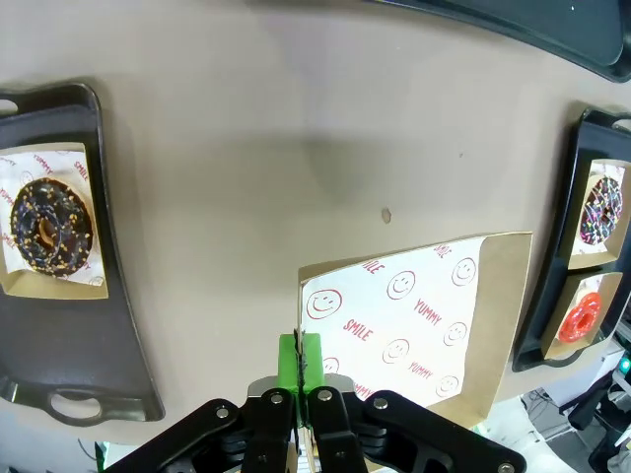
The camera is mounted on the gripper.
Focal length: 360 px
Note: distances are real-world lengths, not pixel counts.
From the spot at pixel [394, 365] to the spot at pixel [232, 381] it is 287 millimeters.
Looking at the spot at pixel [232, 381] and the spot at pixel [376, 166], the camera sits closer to the spot at pixel [376, 166].
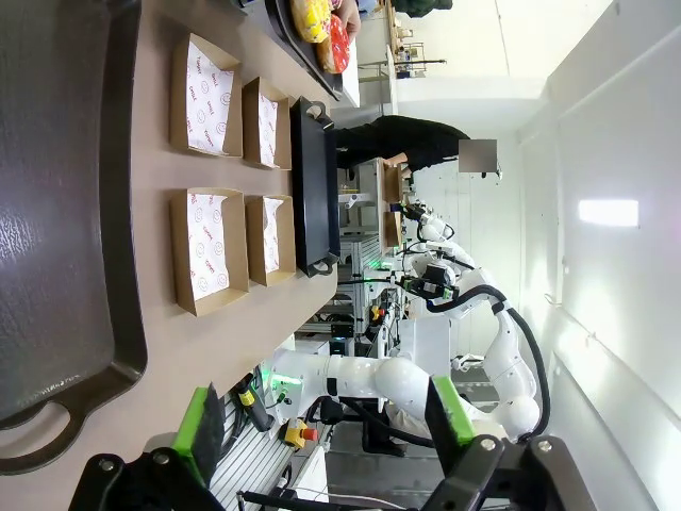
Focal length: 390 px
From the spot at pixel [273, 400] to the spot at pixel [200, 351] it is 548 millimeters.
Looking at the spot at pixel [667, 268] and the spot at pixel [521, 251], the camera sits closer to the spot at pixel [667, 268].
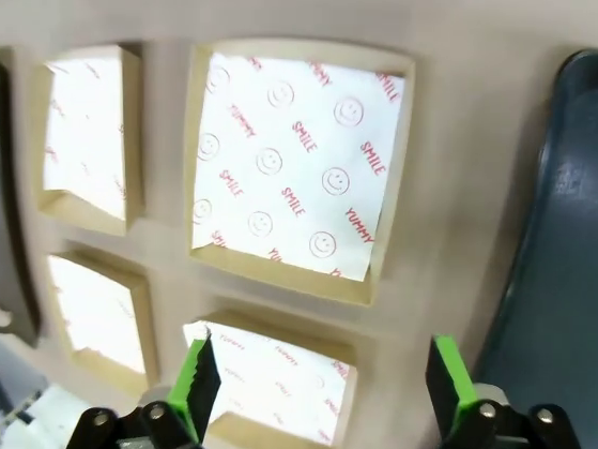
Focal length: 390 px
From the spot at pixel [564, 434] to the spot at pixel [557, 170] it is 163 millimeters.
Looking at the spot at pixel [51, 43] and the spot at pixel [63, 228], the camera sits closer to the spot at pixel [51, 43].
